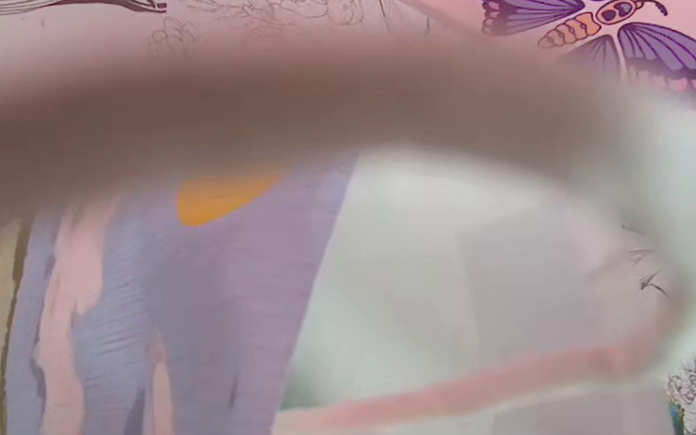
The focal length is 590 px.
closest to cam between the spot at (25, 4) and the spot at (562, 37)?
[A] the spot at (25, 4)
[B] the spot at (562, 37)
[A] the spot at (25, 4)

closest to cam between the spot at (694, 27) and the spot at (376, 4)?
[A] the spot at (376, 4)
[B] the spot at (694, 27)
[A] the spot at (376, 4)

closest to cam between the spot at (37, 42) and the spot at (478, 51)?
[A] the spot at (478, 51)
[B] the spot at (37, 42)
[B] the spot at (37, 42)

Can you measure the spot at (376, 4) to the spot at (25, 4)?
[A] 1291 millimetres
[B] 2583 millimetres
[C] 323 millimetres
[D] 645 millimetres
[C] 323 millimetres

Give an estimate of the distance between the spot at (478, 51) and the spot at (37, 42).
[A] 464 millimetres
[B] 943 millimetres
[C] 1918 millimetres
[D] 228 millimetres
[A] 464 millimetres

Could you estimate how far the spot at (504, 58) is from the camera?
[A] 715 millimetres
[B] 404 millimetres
[A] 715 millimetres

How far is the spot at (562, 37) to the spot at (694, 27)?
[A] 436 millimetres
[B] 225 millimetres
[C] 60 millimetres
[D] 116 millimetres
[D] 116 millimetres

